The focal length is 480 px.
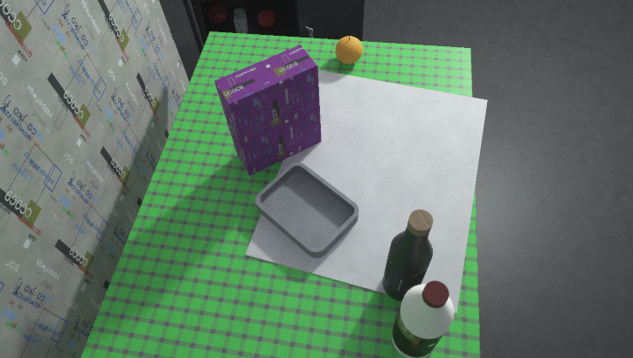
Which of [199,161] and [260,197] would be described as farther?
[199,161]

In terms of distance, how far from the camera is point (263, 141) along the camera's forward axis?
866 millimetres

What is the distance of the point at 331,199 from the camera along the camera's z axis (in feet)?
2.915

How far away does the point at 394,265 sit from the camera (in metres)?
0.686

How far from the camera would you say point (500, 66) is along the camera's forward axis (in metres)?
2.297

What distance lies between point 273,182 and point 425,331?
39.8 cm

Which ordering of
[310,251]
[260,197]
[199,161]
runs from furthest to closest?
[199,161], [260,197], [310,251]

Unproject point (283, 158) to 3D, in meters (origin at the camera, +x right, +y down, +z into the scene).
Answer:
(-0.065, -0.041, 0.940)

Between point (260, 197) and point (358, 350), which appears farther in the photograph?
point (260, 197)

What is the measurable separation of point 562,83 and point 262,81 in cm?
191.9

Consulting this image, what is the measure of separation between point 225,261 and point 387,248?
286mm

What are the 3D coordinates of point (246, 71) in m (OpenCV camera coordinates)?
(-0.116, -0.179, 0.784)

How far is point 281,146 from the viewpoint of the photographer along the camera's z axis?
2.971 feet

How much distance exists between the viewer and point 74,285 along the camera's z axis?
0.906m

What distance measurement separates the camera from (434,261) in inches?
32.29

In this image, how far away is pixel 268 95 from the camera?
0.779m

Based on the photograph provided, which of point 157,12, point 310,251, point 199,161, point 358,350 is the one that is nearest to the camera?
point 358,350

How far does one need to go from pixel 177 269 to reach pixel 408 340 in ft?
1.347

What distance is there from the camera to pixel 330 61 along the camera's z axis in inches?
42.81

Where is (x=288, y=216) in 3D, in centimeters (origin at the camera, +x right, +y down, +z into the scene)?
(-5.2, 7.0, 87.2)

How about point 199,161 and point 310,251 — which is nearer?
point 310,251

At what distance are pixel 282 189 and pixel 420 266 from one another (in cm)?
33.2

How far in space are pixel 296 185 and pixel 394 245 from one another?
28.8 cm
